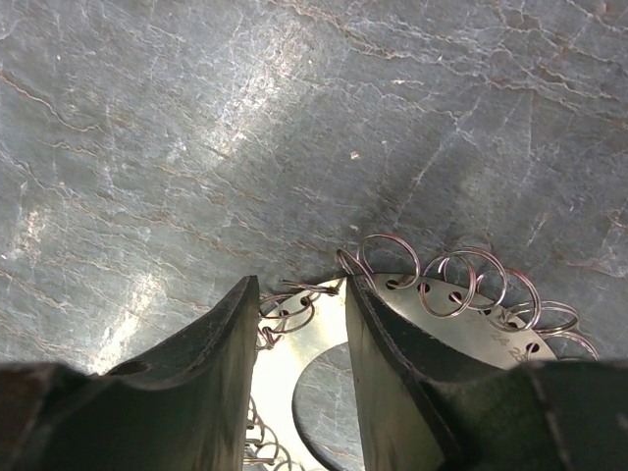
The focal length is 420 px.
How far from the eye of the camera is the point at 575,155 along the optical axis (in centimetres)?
13.1

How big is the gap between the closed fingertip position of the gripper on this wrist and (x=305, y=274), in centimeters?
1.7

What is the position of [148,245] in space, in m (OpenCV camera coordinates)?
(-0.070, 0.004, 0.177)

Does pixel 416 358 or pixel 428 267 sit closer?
pixel 416 358

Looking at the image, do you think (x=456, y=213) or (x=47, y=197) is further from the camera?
(x=47, y=197)

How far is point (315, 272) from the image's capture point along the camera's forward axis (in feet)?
0.539

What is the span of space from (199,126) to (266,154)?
0.027 metres

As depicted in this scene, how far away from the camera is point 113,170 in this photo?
16.8 centimetres

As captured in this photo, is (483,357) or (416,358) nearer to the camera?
(416,358)

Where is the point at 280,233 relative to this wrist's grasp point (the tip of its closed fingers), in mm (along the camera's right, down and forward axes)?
(-9, -19, 12)

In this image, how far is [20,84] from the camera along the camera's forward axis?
163mm

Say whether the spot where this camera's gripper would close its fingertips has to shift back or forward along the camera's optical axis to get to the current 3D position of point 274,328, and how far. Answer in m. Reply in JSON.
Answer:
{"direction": "forward", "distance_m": 0.027}

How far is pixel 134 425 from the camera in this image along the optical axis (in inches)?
1.90

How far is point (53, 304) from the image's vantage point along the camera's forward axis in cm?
20.1

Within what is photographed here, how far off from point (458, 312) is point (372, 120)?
76mm

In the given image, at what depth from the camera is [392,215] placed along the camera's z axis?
0.150 metres

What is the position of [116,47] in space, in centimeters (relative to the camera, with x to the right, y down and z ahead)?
(-7.1, -6.8, 15.0)

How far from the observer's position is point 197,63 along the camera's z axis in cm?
14.6

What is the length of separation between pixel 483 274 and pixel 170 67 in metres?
0.133

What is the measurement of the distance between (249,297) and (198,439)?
0.061 metres

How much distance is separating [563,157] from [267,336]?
4.99 inches

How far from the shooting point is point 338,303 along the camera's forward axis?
0.548 ft

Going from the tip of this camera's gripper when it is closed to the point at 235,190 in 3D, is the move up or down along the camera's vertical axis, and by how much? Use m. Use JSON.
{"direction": "up", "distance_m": 0.035}

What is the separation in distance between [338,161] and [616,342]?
117 mm

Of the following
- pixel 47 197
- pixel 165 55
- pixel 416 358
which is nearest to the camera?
pixel 416 358

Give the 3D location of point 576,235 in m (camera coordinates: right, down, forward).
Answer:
(0.086, 0.000, 0.139)

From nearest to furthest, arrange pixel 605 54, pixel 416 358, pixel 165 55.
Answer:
pixel 416 358, pixel 605 54, pixel 165 55
